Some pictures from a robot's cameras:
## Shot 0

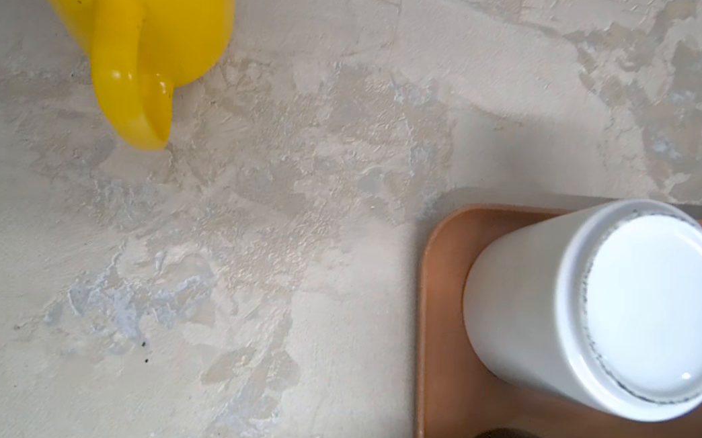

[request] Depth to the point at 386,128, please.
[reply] 261 millimeters.
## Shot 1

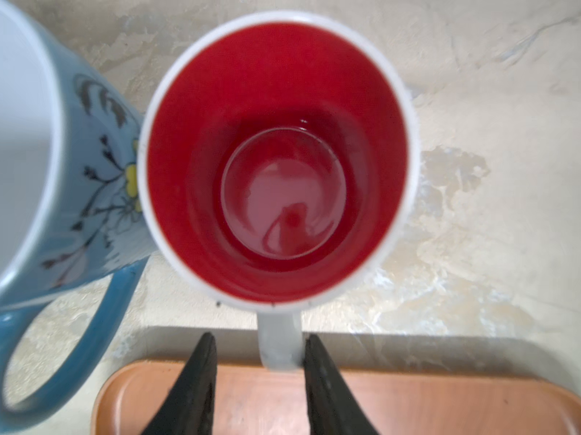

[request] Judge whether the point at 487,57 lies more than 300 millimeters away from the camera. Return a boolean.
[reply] False
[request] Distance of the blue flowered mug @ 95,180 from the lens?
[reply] 59 millimeters.
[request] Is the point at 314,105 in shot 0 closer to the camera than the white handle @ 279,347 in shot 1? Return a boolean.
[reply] False
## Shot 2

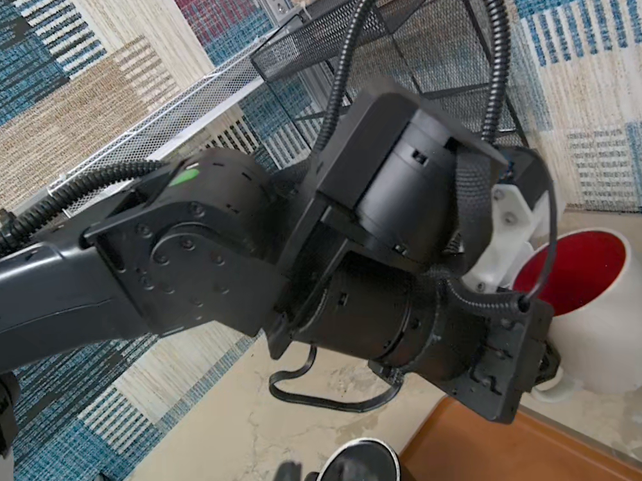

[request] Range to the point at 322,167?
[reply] 203 millimeters.
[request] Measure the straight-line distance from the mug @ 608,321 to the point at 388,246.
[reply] 179 millimeters.
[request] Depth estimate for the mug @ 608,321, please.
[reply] 276 millimeters.
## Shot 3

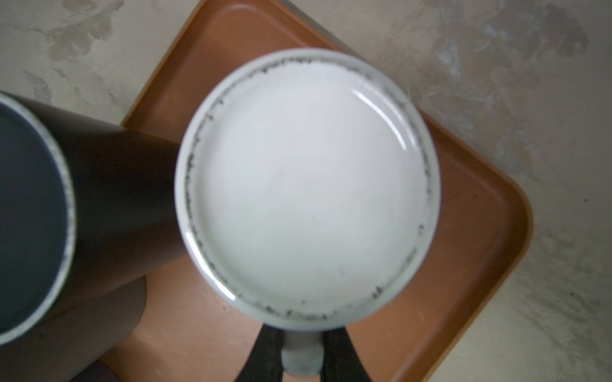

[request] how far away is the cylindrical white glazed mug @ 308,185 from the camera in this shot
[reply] 64 millimeters.
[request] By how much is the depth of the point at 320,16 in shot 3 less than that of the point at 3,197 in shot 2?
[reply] 484 millimeters.
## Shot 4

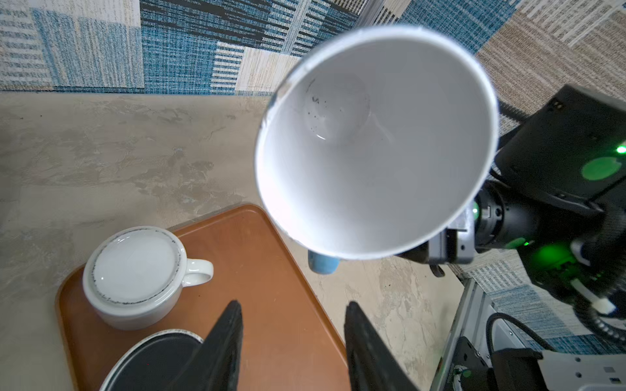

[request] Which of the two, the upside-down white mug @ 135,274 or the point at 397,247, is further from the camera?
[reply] The upside-down white mug @ 135,274.
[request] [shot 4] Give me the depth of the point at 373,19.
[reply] 647 millimeters.
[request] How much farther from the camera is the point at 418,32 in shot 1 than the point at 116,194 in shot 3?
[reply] 77 millimeters.
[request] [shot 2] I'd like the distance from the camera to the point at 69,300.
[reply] 197 millimeters.
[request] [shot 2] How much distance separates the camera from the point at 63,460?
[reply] 721 millimeters.
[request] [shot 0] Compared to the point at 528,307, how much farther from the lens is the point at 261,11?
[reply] 65 millimeters.
